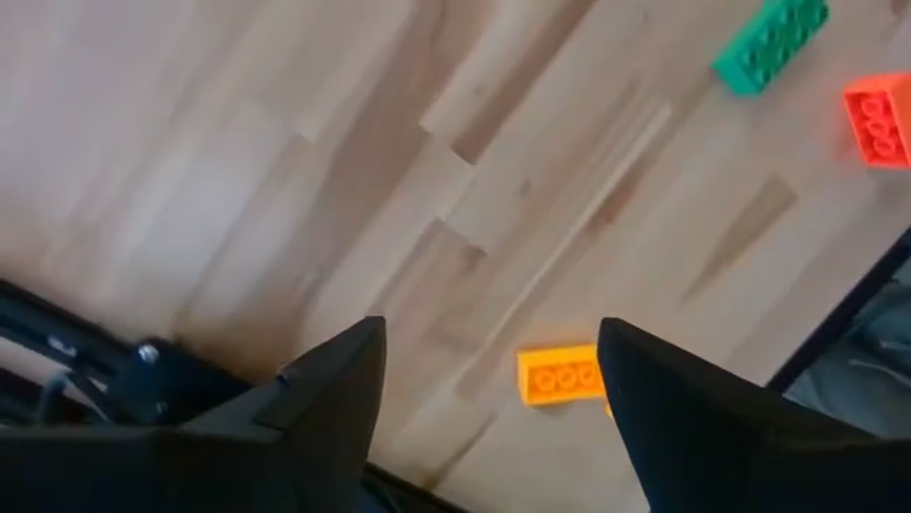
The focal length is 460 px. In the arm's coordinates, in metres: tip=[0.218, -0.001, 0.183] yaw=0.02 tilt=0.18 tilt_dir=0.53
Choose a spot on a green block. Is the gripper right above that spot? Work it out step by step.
Green block: at (789, 20)
Where the gripper would land: (426, 212)
Error right in the image ~ 0.227 m
Error up in the image ~ 0.117 m
Image right, in the arm's axes = (cos(yaw), sin(yaw)) = (cos(0.02), sin(0.02)) = (1.000, 0.020)
Image up, in the arm's axes = (-sin(yaw), cos(yaw)) = (-0.020, 1.000)
Move = error right * image right + error up * image up = 0.227 * (1.000, 0.020) + 0.117 * (-0.020, 1.000) = (0.225, 0.122) m
Target = tip + move = (0.218, -0.001) + (0.225, 0.122) = (0.443, 0.121) m
Length of the move = sqrt(0.225**2 + 0.122**2) = 0.256 m
Lined up (within 0.02 m)? 0.256 >= 0.02, so no
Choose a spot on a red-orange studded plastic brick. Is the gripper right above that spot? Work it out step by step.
Red-orange studded plastic brick: at (877, 94)
Where the gripper would land: (426, 212)
Error right in the image ~ 0.306 m
Error up in the image ~ 0.074 m
Image right, in the arm's axes = (cos(yaw), sin(yaw)) = (cos(0.02), sin(0.02)) = (1.000, 0.020)
Image up, in the arm's axes = (-sin(yaw), cos(yaw)) = (-0.020, 1.000)
Move = error right * image right + error up * image up = 0.306 * (1.000, 0.020) + 0.074 * (-0.020, 1.000) = (0.305, 0.080) m
Target = tip + move = (0.218, -0.001) + (0.305, 0.080) = (0.523, 0.079) m
Length of the move = sqrt(0.305**2 + 0.080**2) = 0.315 m
Lined up (within 0.02 m)? 0.315 >= 0.02, so no
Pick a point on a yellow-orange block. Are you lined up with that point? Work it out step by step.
Yellow-orange block: at (558, 371)
Where the gripper would land: (426, 212)
Error right in the image ~ 0.090 m
Error up in the image ~ -0.114 m
Image right, in the arm's axes = (cos(yaw), sin(yaw)) = (cos(0.02), sin(0.02)) = (1.000, 0.020)
Image up, in the arm's axes = (-sin(yaw), cos(yaw)) = (-0.020, 1.000)
Move = error right * image right + error up * image up = 0.090 * (1.000, 0.020) + (-0.114) * (-0.020, 1.000) = (0.092, -0.112) m
Target = tip + move = (0.218, -0.001) + (0.092, -0.112) = (0.310, -0.113) m
Length of the move = sqrt(0.092**2 + (-0.112)**2) = 0.145 m
Lined up (within 0.02 m)? 0.145 >= 0.02, so no
